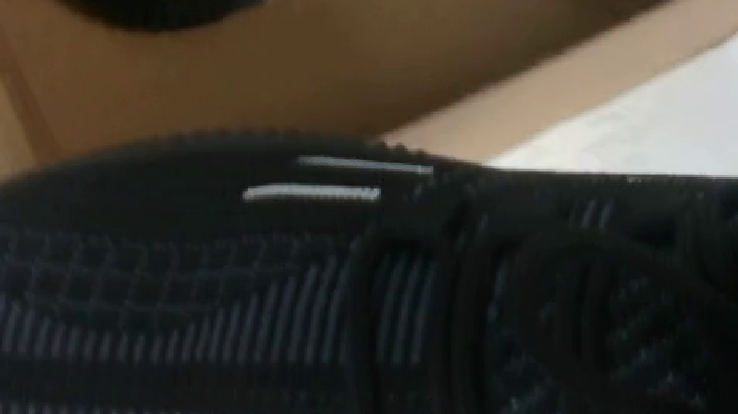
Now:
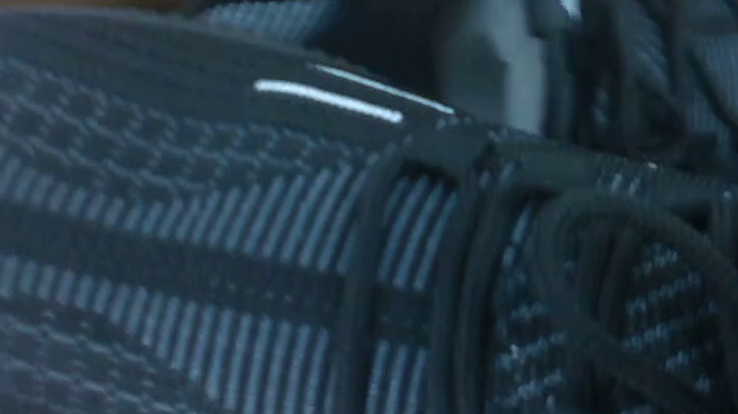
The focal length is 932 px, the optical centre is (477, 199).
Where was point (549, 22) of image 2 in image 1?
out of view
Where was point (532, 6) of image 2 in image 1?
out of view
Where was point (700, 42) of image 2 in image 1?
out of view
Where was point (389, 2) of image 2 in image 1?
out of view
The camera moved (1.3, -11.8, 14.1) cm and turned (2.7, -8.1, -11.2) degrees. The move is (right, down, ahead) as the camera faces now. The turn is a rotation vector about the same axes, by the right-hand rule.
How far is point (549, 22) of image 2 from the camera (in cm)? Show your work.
Match in image 1: out of view, so can't triangulate
Depth ≈ 20.2 cm
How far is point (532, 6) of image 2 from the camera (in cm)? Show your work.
Match in image 1: out of view, so can't triangulate
Depth ≈ 20.3 cm
